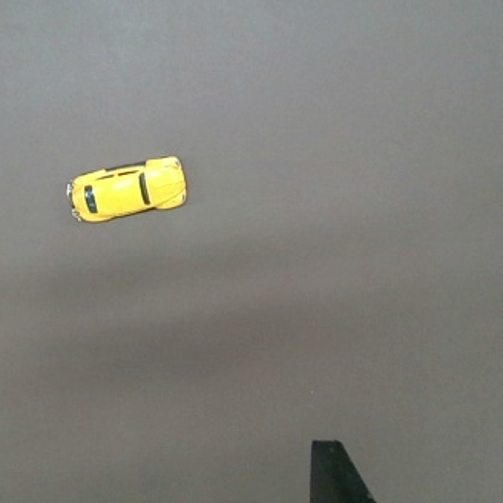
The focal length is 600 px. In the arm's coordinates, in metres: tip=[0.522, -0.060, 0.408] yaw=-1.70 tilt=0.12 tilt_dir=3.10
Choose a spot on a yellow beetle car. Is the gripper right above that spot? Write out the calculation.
Yellow beetle car: pixel (103, 195)
Spot straight below the gripper: (159, 206)
Error right in the picture ≈ -0.050 m
Error up in the picture ≈ 0.013 m
Picture right, in the arm's axes = (cos(yaw), sin(yaw)) = (cos(-1.70), sin(-1.70)) = (-0.129, -0.992)
Picture up, in the arm's axes = (-sin(yaw), cos(yaw)) = (0.992, -0.129)
Move = error right × picture right + error up × picture up = -0.050 × (-0.129, -0.992) + 0.013 × (0.992, -0.129) = (0.019, 0.048) m
Goal = tip + move = (0.522, -0.060) + (0.019, 0.048) = (0.541, -0.012) m
Distance to move = √(0.019² + 0.048²) = 0.052 m
Lined up (within 0.02 m)? 0.052 ≥ 0.02, so no
